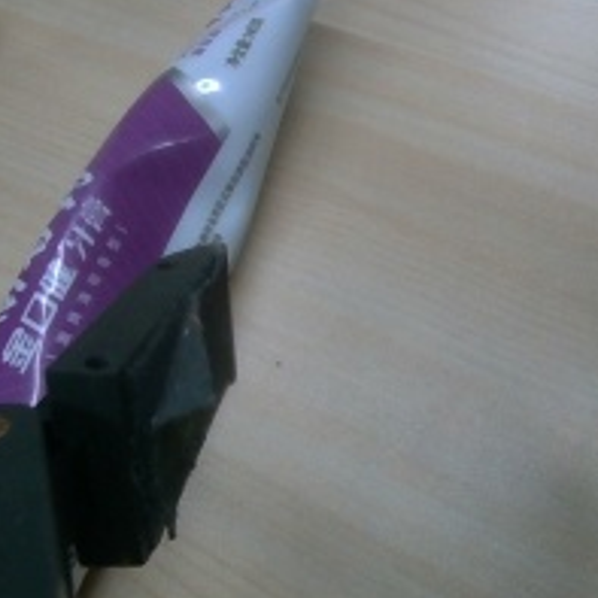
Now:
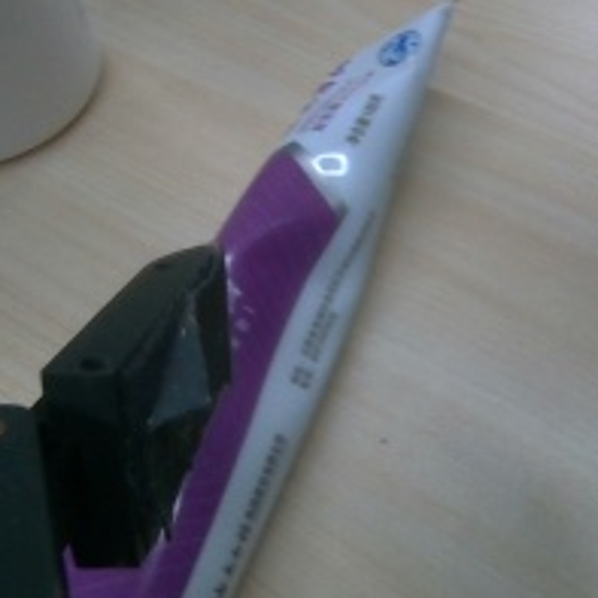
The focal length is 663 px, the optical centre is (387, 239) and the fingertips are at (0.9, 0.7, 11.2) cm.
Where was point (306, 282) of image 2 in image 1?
[187, 204]
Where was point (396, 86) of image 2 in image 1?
[278, 10]
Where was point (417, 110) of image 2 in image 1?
[302, 34]
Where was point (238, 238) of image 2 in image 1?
[110, 160]
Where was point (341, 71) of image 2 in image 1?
[228, 7]
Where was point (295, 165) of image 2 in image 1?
[174, 90]
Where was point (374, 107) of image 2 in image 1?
[255, 30]
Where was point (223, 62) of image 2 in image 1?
[115, 16]
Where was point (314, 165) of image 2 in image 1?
[193, 88]
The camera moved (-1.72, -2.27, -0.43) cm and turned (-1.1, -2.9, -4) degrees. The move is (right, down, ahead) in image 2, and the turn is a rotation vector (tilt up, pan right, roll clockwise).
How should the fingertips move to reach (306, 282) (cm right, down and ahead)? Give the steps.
Match in image 1: (187, 204)
Lens distortion: small
With the camera's turn undone = (187, 204) rotated by (1.1, 2.9, 4) degrees = (226, 179)
Disparity in y = 179 - 282 = -103 px
Pixels from centre = 179 - 239 = -60 px
Depth = (focal length · move down - pixels from centre · move ahead) / disparity = (663 · (-2.27) - (-60) · (-0.43)) / (-103) = (-1505.01 - 25.8) / (-103) = -1530.81 / (-103) = 14.9 cm
Right of the camera = (x - centre x) · depth / focal length = (306 - 387) · 14.9 / 663 = -1.8 cm
Down from the camera = (y - centre y) · depth / focal length = (282 - 239) · 14.9 / 663 = 1.0 cm
From the fingertips = (right, down, depth) - fingertips = (-1.8, 1.0, 14.9) - (0.9, 0.7, 11.2) = (-2.7, 0.3, 3.7) cm
Would closing now pinch that exact spot? no
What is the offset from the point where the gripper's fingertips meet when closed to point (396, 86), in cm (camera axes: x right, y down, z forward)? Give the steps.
Match in image 1: (278, 10)
Lens distortion: small
With the camera's turn undone = (278, 10) rotated by (1.1, 2.9, 4) degrees = (328, -9)
Disparity in y = -9 - 86 = -95 px
Pixels from centre = -9 - 239 = -248 px
Depth = (focal length · move down - pixels from centre · move ahead) / disparity = (663 · (-2.27) - (-248) · (-0.43)) / (-95) = (-1505.01 - 106.64) / (-95) = -1611.65 / (-95) = 17.0 cm
Right of the camera = (x - centre x) · depth / focal length = (396 - 387) · 17.0 / 663 = 0.2 cm
Down from the camera = (y - centre y) · depth / focal length = (86 - 239) · 17.0 / 663 = -3.9 cm
From the fingertips = (right, down, depth) - fingertips = (0.2, -3.9, 17.0) - (0.9, 0.7, 11.2) = (-0.7, -4.6, 5.8) cm
Would closing now pinch that exact spot? no
